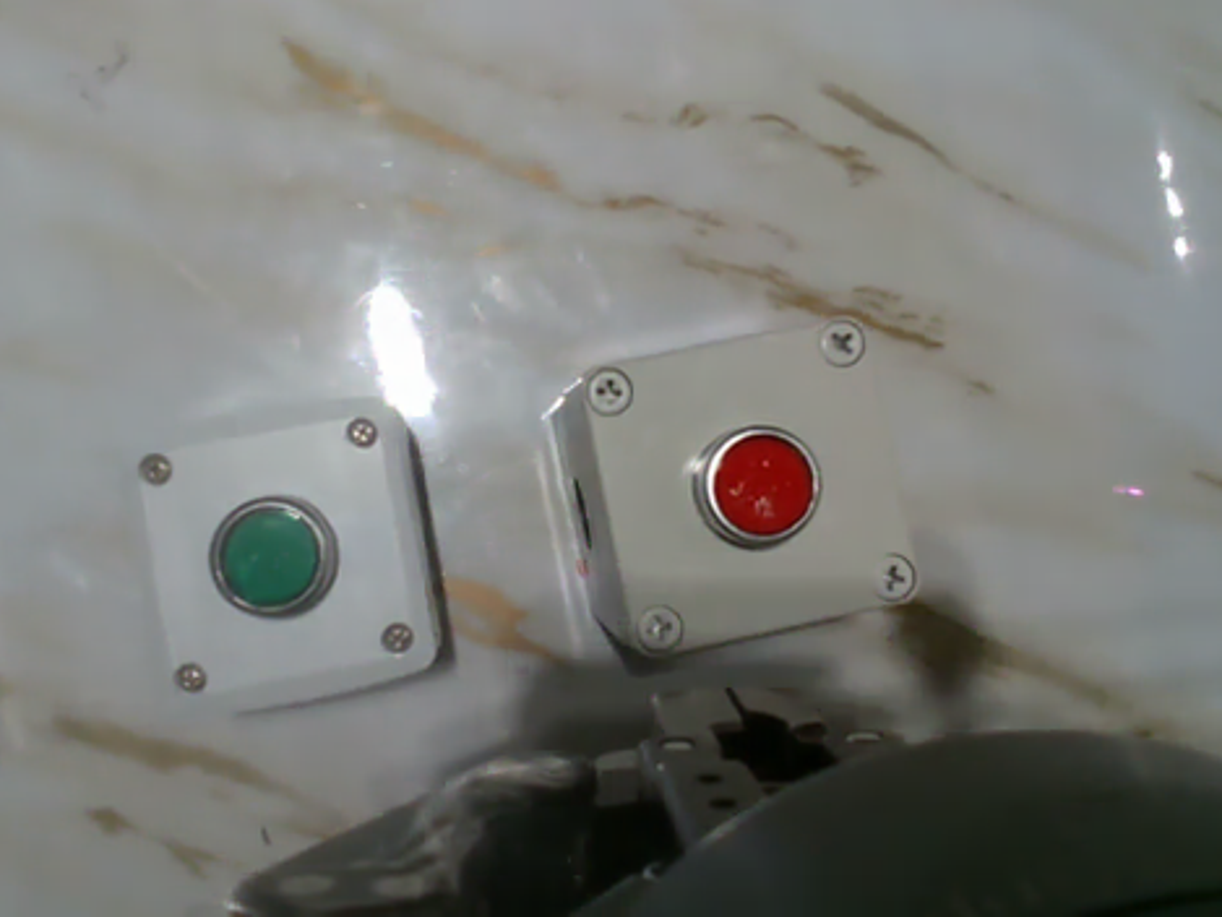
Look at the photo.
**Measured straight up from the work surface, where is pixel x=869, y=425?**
3.3 in

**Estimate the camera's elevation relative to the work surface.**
14.7 in

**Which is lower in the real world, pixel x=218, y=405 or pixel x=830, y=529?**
pixel x=218, y=405

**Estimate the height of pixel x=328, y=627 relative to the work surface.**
2.9 in

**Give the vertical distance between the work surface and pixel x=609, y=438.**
3.3 in

